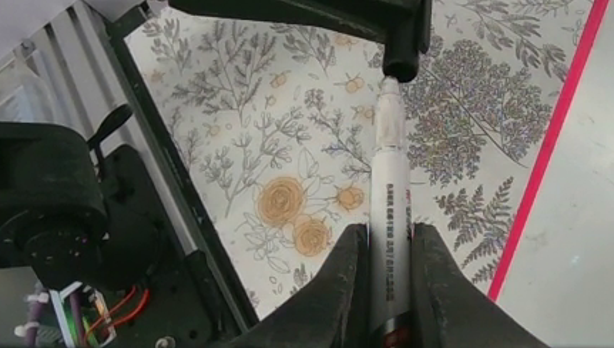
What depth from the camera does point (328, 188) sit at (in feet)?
1.495

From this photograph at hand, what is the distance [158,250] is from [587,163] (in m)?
0.333

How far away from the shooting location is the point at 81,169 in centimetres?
41.0

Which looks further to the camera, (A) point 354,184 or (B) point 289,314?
(A) point 354,184

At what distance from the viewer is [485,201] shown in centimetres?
39.8

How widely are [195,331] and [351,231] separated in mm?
340

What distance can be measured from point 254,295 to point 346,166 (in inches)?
4.49

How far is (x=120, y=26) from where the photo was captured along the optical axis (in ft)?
2.165

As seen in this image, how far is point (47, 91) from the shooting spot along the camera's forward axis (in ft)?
2.079

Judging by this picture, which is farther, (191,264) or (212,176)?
(212,176)

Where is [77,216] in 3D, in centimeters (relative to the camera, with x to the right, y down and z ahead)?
(-13.6, 2.5, 39.4)

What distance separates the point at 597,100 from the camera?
0.241m

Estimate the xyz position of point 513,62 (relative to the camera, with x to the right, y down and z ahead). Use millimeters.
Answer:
(149, -81, 427)

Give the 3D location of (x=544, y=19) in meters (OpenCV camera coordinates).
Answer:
(0.173, -0.113, 0.428)

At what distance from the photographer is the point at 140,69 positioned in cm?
59.5

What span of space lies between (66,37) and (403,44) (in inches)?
21.61

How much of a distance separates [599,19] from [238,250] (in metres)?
0.313

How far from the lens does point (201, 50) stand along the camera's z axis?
56.8 centimetres

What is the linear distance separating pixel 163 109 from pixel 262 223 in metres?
0.160

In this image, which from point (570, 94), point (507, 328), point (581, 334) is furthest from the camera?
point (581, 334)

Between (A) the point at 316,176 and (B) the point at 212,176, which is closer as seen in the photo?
(A) the point at 316,176

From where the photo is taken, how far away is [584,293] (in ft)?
0.914

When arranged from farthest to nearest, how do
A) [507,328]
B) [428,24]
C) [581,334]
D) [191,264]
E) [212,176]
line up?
[212,176] → [191,264] → [581,334] → [428,24] → [507,328]
